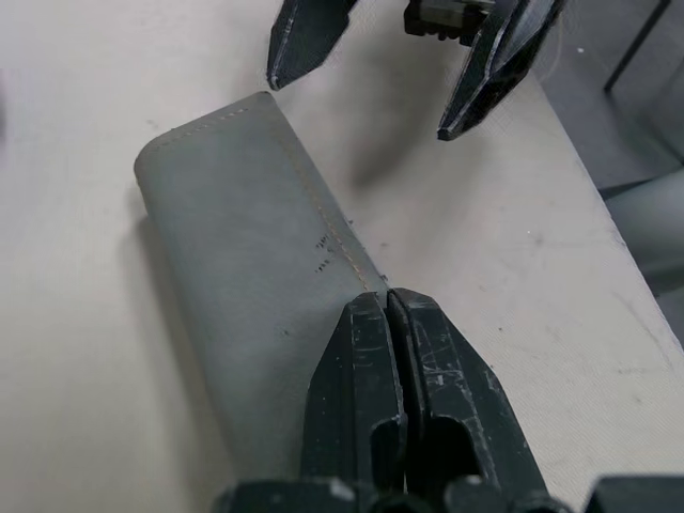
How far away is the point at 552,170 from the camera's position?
171 mm

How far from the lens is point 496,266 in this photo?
0.497 feet

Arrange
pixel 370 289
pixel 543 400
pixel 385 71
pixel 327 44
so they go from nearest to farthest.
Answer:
1. pixel 370 289
2. pixel 543 400
3. pixel 327 44
4. pixel 385 71

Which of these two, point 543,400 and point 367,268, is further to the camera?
point 543,400

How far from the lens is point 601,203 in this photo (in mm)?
163

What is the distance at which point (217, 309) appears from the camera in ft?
0.352

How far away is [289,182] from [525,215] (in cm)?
9.5

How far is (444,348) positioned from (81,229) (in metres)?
0.147

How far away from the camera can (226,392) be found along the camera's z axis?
0.325 ft

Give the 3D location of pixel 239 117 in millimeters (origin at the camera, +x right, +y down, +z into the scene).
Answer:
(-32, -47, 134)

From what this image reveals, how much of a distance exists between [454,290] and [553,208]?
0.055 meters

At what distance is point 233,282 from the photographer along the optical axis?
0.110 meters

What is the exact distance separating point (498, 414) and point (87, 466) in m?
0.121

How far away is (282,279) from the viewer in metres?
0.109

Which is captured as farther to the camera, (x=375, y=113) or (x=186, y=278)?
(x=375, y=113)

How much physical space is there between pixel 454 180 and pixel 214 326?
0.111m

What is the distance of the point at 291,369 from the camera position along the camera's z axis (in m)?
0.098

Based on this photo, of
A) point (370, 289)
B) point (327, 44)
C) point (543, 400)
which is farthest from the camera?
point (327, 44)

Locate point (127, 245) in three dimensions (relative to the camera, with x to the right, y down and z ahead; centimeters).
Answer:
(-7.9, -0.6, 15.4)

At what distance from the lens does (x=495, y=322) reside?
0.466ft

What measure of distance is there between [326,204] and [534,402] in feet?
0.293

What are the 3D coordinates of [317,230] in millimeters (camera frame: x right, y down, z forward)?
(-6, -9, 114)

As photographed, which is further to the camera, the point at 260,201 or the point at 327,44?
the point at 327,44
